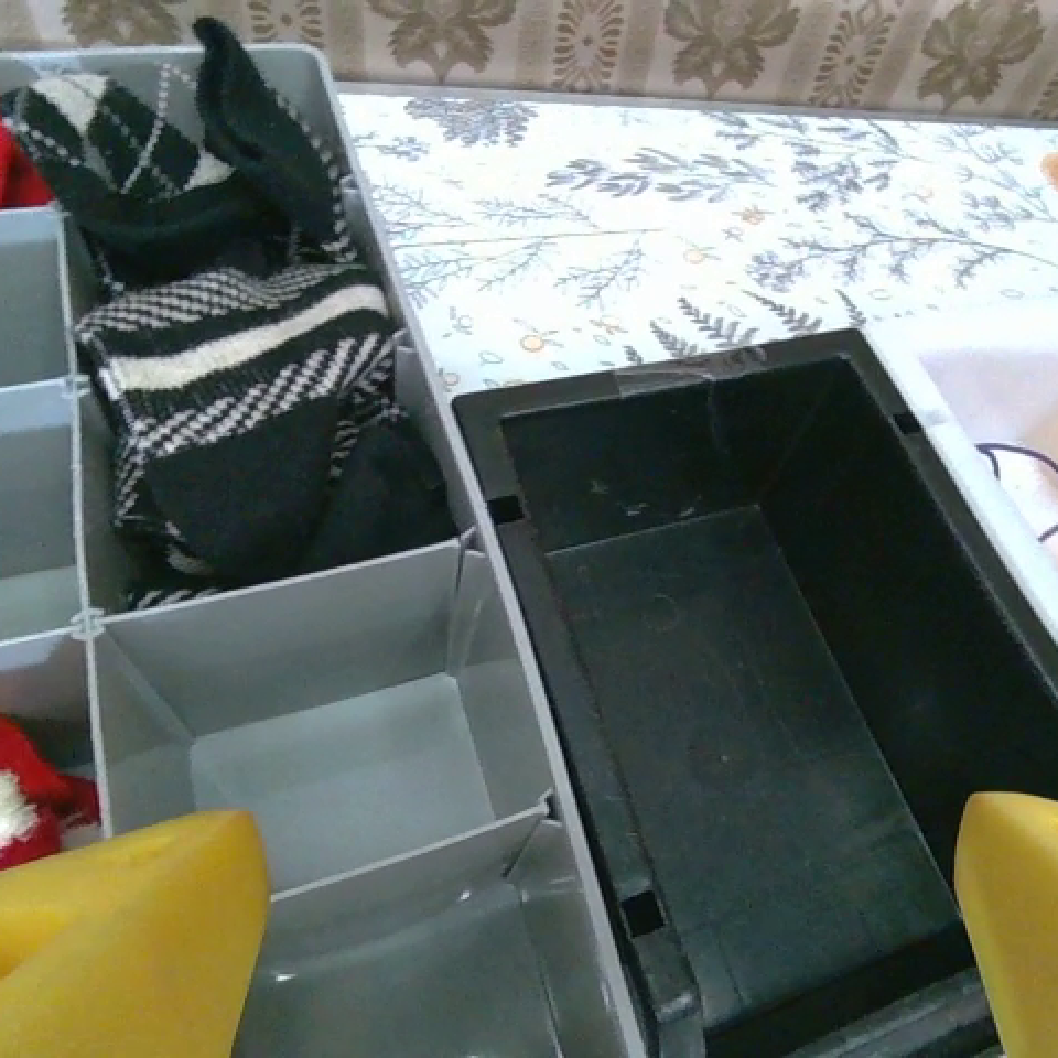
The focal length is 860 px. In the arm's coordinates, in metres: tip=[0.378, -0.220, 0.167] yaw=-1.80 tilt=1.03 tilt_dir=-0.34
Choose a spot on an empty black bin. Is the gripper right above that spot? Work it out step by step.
Empty black bin: at (761, 662)
Where the gripper would land: (500, 977)
Offset right in the picture ~ 0.077 m
Offset up in the picture ~ 0.090 m
Picture right, in the arm's axes = (cos(yaw), sin(yaw)) = (cos(-1.80), sin(-1.80)) = (-0.227, -0.974)
Picture up, in the arm's axes = (-sin(yaw), cos(yaw)) = (0.974, -0.227)
Move = offset right * picture right + offset up * picture up = 0.077 * (-0.227, -0.974) + 0.090 * (0.974, -0.227) = (0.070, -0.095) m
New position = tip + move = (0.378, -0.220) + (0.070, -0.095) = (0.448, -0.315) m
Distance to move = sqrt(0.070**2 + (-0.095)**2) = 0.118 m
Lined up (within 0.02 m)? 0.118 >= 0.02, so no
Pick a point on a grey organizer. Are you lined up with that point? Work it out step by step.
Grey organizer: at (12, 309)
Where the gripper would land: (500, 977)
Offset right in the picture ~ -0.148 m
Offset up in the picture ~ 0.159 m
Picture right, in the arm's axes = (cos(yaw), sin(yaw)) = (cos(-1.80), sin(-1.80)) = (-0.227, -0.974)
Picture up, in the arm's axes = (-sin(yaw), cos(yaw)) = (0.974, -0.227)
Move = offset right * picture right + offset up * picture up = -0.148 * (-0.227, -0.974) + 0.159 * (0.974, -0.227) = (0.188, 0.108) m
New position = tip + move = (0.378, -0.220) + (0.188, 0.108) = (0.566, -0.112) m
Distance to move = sqrt(0.188**2 + 0.108**2) = 0.217 m
Lined up (within 0.02 m)? 0.217 >= 0.02, so no
